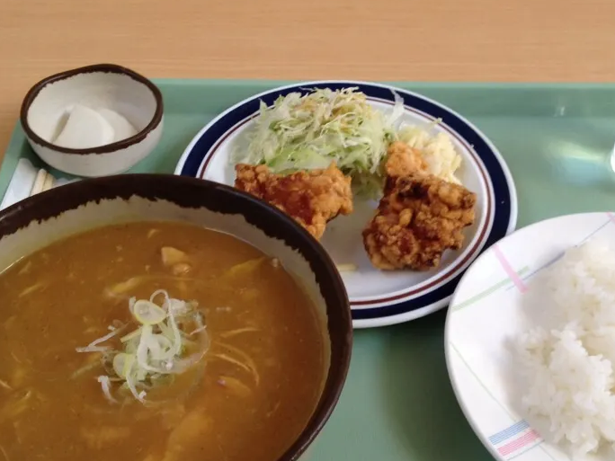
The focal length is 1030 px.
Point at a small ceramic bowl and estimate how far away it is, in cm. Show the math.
Pixel: (96, 98)
Endpoints: (21, 121), (161, 116)
Apparent size = sqrt((161 - 21)**2 + (121 - 116)**2) = 140 px
Actual size ~ 8.4 cm
Distance = focal length * actual size / apparent size = 1030 * 8.4 / 140 = 61.8 cm
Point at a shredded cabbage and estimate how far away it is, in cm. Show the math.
Pixel: (323, 136)
Endpoints: (245, 134), (395, 137)
Apparent size = sqrt((395 - 245)**2 + (137 - 134)**2) = 150 px
Actual size ~ 8.8 cm
Distance = focal length * actual size / apparent size = 1030 * 8.8 / 150 = 60.4 cm
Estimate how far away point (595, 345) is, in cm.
52.0
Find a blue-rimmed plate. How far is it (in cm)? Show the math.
Pixel: (349, 229)
Endpoints: (203, 129), (486, 245)
Apparent size = sqrt((486 - 203)**2 + (245 - 129)**2) = 306 px
Actual size ~ 17.5 cm
Distance = focal length * actual size / apparent size = 1030 * 17.5 / 306 = 58.9 cm
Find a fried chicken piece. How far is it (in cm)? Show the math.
Pixel: (300, 193)
Endpoints: (236, 178), (352, 205)
Apparent size = sqrt((352 - 236)**2 + (205 - 178)**2) = 119 px
Actual size ~ 6.6 cm
Distance = focal length * actual size / apparent size = 1030 * 6.6 / 119 = 57.1 cm
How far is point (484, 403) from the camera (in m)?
0.495
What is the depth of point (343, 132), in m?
0.601
